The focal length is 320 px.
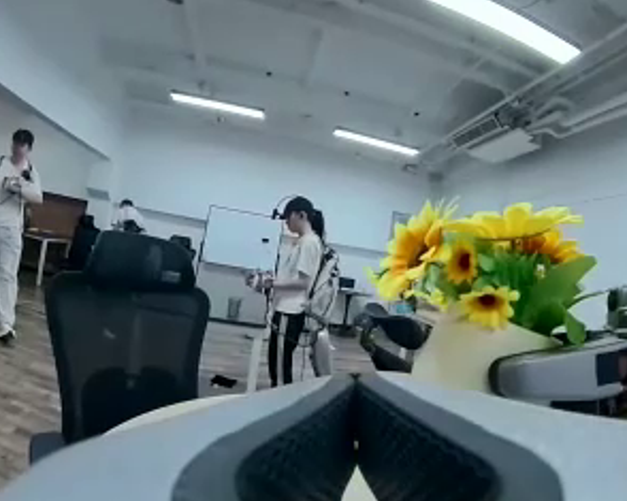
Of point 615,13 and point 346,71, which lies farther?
point 346,71

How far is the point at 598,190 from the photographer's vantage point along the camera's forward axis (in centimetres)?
266.5

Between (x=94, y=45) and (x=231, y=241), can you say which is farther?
(x=231, y=241)

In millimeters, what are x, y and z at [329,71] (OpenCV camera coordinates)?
(174, -2326, 3802)

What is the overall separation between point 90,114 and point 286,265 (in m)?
4.16

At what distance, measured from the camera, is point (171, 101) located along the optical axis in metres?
4.92

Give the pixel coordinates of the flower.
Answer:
(485,271)

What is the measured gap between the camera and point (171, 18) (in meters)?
3.14

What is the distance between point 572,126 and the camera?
2.56 metres

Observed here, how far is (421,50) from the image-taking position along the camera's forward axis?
2795 millimetres

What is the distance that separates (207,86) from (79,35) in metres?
1.94

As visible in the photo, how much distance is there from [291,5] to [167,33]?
6.230 feet

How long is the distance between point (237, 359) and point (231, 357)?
0.08 meters

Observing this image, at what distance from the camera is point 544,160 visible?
3437 millimetres

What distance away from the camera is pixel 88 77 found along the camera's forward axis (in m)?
3.66

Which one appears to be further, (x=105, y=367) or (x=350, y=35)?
(x=350, y=35)

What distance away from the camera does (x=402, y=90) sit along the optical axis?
12.849 feet

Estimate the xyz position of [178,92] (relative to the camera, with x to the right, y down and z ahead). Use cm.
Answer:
(-182.4, -203.3, 382.7)
